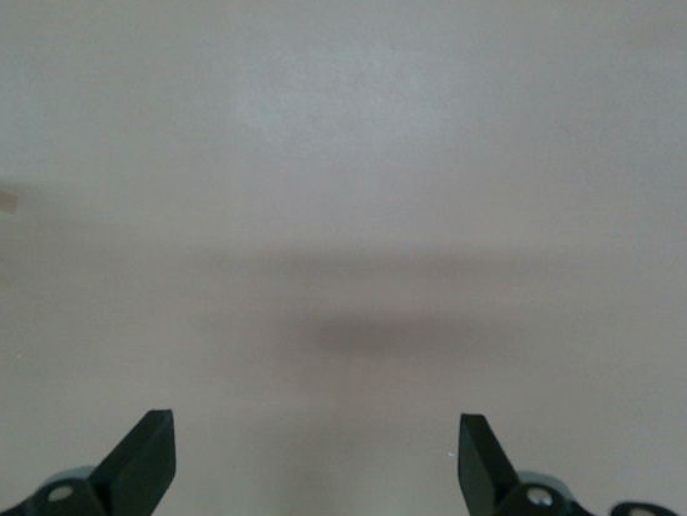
Depth estimate for point (x=672, y=146), please.
a) 52.2 cm
b) 112.8 cm
-> a)
Estimate the camera's range to point (x=603, y=168).
a) 91.4 cm
b) 157.1 cm
c) 53.2 cm
-> c)
Work out how far point (x=613, y=461) is from point (x=398, y=374).
a) 14.2 cm
b) 42.4 cm
c) 20.5 cm
d) 29.4 cm
-> d)
Along the viewing direction, how far away is point (x=127, y=416)?
a) 62.5 cm
b) 19.2 cm
c) 34.7 cm
-> a)
Depth of point (x=136, y=320) from the viewer?
a) 34.8 cm
b) 11.8 cm
c) 59.7 cm
d) 20.3 cm
-> c)
How far is point (x=398, y=374) from me, looking through this camera?
a) 111.7 cm
b) 16.8 cm
c) 31.5 cm
d) 59.3 cm
-> d)
So how far away from us is point (x=89, y=215) in this picture?
a) 26.4 cm
b) 57.4 cm
-> b)
How far into the scene is point (x=613, y=461), counting from the camera?
a) 293.4 cm
b) 102.0 cm
c) 60.2 cm
d) 173.0 cm
-> c)
